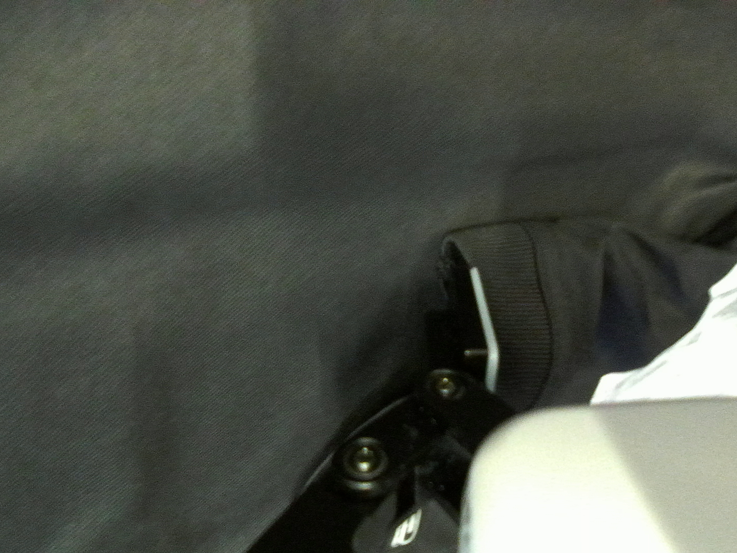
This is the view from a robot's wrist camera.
### Depth estimate for the ribbed cuff at 515,297, please. (in cm) Roughly is fine. Say it as you would aloud.
fifteen centimetres

### Which is nearer to us in this shot, the point at 320,292 or the point at 271,43?
the point at 271,43

### Camera-to-point at 342,146 range in cm? Roughly is fine. Say it as you would aloud.
thirteen centimetres

### Distance from camera: which is greater, the point at 260,139 or the point at 495,315?
the point at 495,315

### how far is it the point at 453,221 to the ribbed cuff at 515,297
(in cm) Roughly is fine. Say it as you would aloud.
three centimetres

